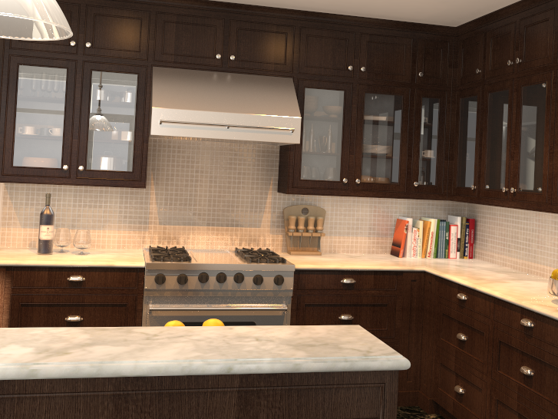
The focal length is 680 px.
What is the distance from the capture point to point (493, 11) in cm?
426

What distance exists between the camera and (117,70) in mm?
4291

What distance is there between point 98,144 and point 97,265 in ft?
2.60

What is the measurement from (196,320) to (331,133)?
1.53 metres

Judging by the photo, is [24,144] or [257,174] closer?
[24,144]

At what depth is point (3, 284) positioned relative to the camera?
394 centimetres

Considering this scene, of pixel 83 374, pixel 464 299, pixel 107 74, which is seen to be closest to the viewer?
pixel 83 374

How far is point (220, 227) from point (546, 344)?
2356mm

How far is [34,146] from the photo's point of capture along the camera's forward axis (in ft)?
13.9

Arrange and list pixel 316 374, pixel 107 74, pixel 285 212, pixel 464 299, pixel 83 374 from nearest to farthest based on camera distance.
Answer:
pixel 83 374
pixel 316 374
pixel 464 299
pixel 107 74
pixel 285 212

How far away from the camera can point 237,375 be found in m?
1.50

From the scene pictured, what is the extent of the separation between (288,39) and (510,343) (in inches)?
93.5

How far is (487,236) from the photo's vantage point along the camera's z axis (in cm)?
491

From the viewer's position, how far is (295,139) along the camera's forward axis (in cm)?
427

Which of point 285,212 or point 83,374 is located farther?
point 285,212

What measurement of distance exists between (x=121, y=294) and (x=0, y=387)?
273 cm

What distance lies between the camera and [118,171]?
4340 millimetres

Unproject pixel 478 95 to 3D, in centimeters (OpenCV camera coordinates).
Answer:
(134, -76, 446)

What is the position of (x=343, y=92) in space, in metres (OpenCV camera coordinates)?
(0.45, -0.81, 4.64)

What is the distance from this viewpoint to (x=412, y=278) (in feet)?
14.7

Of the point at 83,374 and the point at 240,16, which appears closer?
the point at 83,374

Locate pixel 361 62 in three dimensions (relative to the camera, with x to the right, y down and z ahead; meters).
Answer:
(0.58, -1.02, 4.64)

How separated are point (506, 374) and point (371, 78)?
2146mm
